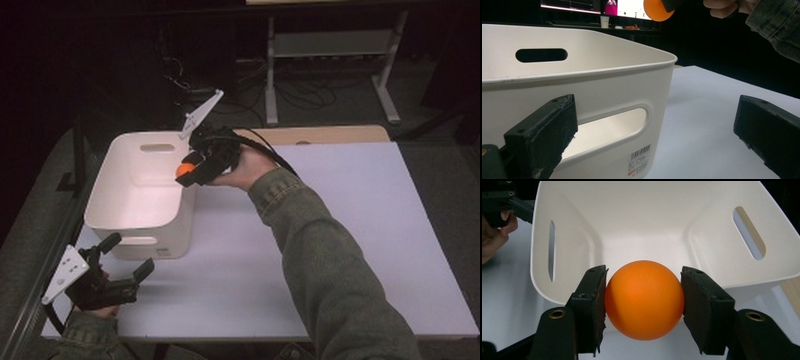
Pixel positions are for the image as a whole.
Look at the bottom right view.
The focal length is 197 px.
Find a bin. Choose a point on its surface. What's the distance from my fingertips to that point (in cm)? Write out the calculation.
Where the fingertips would meet: pixel (639, 277), depth ≈ 11.2 cm
Bin: pixel (668, 216), depth ≈ 33.9 cm
Ahead = object depth - fingertip depth = 33.9 - 11.2 = 22.7 cm
Right of the fingertips ≈ 6.7 cm
Down from the fingertips ≈ -9.3 cm
Distance = √(ahead² + right² + down²) = √(22.7² + 6.7² + (-9.3)²) = 25.4 cm
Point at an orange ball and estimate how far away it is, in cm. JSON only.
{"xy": [644, 299], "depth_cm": 7.1}
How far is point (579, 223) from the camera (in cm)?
31.5
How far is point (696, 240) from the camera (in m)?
0.36
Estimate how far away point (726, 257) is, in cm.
30.2
